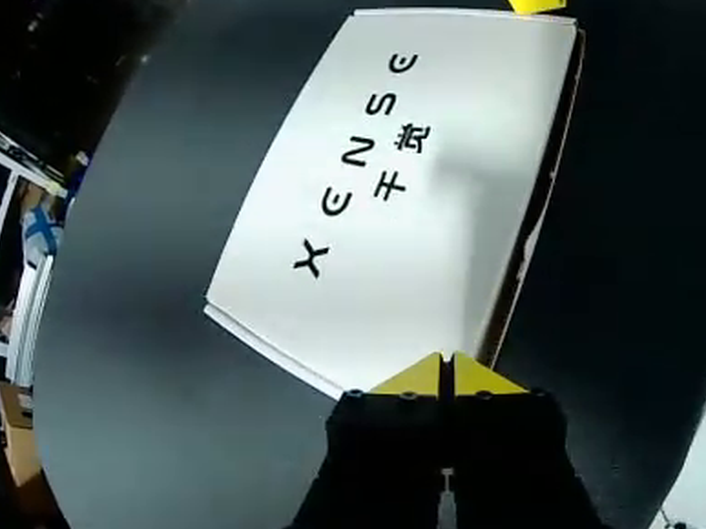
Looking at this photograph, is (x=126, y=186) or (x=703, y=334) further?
(x=126, y=186)

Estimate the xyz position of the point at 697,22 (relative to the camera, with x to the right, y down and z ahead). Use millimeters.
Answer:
(202, -147, 127)

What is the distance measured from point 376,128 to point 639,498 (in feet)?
0.681

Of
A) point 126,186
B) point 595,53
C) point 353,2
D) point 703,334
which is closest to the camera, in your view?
point 703,334

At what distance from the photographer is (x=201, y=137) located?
0.312 meters

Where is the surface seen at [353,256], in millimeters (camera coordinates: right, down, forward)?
(0, -3, 156)

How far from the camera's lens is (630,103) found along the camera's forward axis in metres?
0.146

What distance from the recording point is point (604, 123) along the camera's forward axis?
0.152 metres

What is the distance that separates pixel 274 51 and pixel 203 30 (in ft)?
0.643

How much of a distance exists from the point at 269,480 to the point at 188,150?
27.0 cm

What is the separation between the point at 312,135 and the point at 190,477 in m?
0.248

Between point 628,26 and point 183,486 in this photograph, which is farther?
point 183,486

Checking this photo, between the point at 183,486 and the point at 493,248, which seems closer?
the point at 493,248

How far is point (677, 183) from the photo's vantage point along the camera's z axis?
5.05 inches

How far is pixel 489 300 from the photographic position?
12.9 cm

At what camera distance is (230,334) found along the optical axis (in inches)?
9.33

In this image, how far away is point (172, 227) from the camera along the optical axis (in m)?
0.299

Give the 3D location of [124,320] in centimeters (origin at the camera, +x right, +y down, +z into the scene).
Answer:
(-21.5, 5.6, 31.1)

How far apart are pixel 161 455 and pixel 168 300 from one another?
125 mm

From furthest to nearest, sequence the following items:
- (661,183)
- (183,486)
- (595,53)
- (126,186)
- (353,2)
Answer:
(126,186) > (353,2) > (183,486) > (595,53) > (661,183)

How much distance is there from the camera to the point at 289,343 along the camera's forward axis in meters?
0.161

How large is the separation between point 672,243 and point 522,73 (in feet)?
0.339

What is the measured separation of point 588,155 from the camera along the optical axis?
0.504 ft
